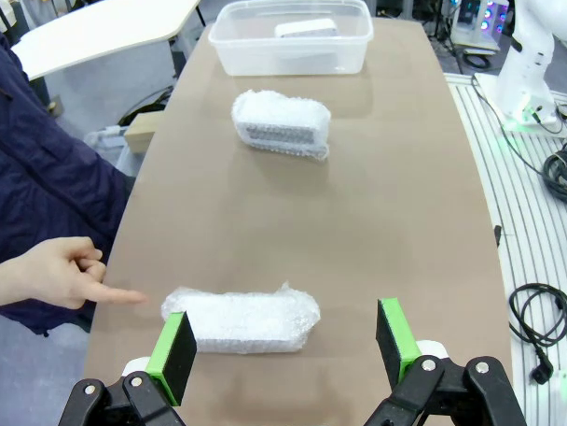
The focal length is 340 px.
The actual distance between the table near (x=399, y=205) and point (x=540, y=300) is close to 36.9 centimeters.
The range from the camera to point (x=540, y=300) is 50.7 centimeters.
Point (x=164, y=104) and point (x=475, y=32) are 244.4 centimeters apart.
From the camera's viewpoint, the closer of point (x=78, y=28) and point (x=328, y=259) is point (x=328, y=259).
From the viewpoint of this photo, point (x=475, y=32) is 215.3 centimeters away.
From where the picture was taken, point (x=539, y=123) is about 68.5 centimeters away.
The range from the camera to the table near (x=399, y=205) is 49.3 centimeters.
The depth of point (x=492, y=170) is 67.0 centimeters.
